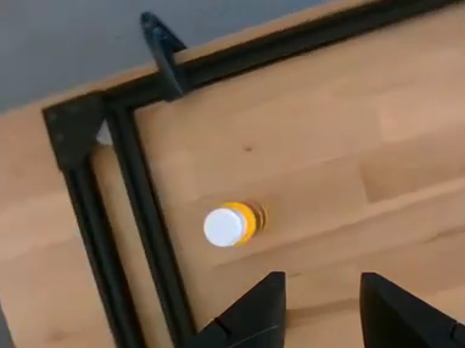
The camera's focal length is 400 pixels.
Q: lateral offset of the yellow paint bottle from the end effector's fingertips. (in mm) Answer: My estimate is 44 mm to the left.
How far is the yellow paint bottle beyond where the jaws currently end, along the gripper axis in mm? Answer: Estimated 160 mm.
